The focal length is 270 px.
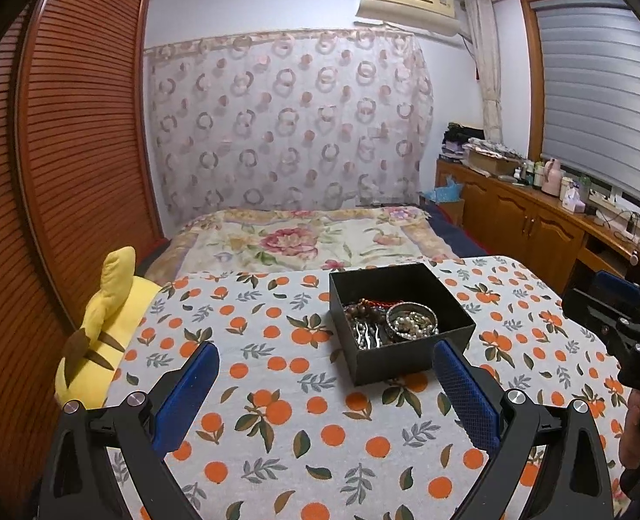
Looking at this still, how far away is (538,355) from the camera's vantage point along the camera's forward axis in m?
0.240

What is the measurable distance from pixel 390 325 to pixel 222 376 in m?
0.187

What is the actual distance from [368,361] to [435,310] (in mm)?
134

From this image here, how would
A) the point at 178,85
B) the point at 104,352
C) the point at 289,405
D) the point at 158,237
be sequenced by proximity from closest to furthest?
the point at 289,405 < the point at 104,352 < the point at 158,237 < the point at 178,85

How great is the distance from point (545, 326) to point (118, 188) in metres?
1.299

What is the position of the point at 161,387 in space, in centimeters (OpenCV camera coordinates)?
(-5.3, 4.2, 6.9)

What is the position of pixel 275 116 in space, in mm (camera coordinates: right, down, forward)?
(-345, -1098, 1810)

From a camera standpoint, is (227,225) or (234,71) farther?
(234,71)

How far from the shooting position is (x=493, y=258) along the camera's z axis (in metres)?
0.463

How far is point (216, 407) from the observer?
21.6 cm

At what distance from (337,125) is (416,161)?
734 millimetres

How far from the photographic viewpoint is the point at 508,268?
42.8 cm

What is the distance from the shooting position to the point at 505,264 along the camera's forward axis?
0.437m

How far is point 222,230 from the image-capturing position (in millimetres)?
1225

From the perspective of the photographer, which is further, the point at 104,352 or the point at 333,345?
the point at 104,352

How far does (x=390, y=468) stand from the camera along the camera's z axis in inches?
6.39

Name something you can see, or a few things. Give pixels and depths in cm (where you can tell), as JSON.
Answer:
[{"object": "yellow plush toy", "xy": [100, 336]}, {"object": "black open box", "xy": [407, 360], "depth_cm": 23.2}, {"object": "orange-print tablecloth", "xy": [284, 406], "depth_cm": 22.2}, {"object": "floral cover", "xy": [310, 237], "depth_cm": 121.9}, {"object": "metal bangle", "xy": [411, 315]}]

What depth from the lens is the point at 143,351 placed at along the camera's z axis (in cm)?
26.7
